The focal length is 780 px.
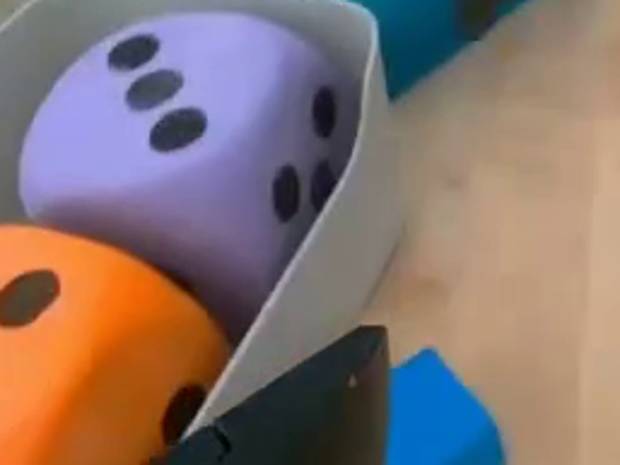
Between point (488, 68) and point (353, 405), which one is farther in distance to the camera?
point (488, 68)

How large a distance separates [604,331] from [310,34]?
0.440 ft

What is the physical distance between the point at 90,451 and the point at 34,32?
0.538ft

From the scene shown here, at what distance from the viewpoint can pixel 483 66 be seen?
33.5cm

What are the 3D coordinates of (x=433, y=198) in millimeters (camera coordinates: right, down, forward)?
(47, -13, 294)

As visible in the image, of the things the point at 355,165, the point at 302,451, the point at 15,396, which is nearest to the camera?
the point at 302,451

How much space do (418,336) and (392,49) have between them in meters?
0.123

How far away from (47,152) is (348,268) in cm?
9.0

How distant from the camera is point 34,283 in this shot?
0.205 m

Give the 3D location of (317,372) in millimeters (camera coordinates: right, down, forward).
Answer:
(1, 16, 90)

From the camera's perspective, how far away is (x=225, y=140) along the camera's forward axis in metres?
0.227

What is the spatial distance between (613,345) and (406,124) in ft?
0.442

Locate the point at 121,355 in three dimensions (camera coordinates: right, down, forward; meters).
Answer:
(-0.042, 0.029, 0.196)

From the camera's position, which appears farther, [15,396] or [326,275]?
[326,275]

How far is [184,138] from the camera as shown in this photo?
23.3 centimetres

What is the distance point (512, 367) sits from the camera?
0.785 ft

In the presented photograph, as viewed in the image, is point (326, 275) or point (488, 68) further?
point (488, 68)

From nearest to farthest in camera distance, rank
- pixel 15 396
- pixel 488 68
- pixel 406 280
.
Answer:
pixel 15 396 → pixel 406 280 → pixel 488 68

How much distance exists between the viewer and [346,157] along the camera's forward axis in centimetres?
26.2

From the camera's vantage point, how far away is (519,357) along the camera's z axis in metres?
0.241

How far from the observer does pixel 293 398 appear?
0.083 metres

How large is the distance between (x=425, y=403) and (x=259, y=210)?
0.074m

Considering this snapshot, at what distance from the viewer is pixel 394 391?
0.698ft
